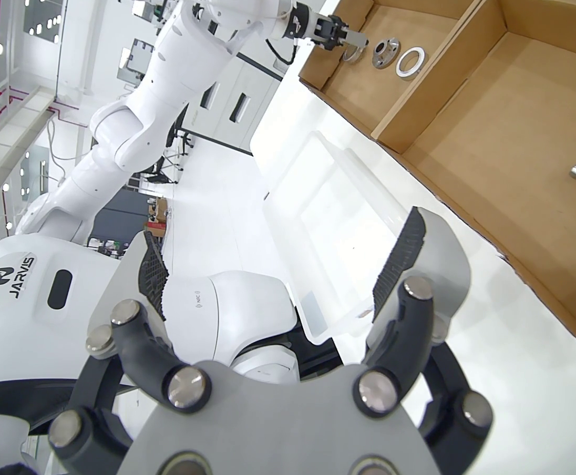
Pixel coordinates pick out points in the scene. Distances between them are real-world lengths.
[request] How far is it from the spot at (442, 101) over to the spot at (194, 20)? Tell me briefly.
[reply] 14.6 inches
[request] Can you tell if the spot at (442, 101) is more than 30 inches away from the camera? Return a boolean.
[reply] false
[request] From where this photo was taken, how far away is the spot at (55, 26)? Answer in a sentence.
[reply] The spot at (55, 26) sits about 155.0 inches away.
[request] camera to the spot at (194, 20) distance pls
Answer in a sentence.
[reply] The depth is 12.6 inches.
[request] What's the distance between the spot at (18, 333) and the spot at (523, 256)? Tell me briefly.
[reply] About 23.8 inches, straight-line.
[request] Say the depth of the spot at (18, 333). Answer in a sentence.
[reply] Its depth is about 12.0 inches.
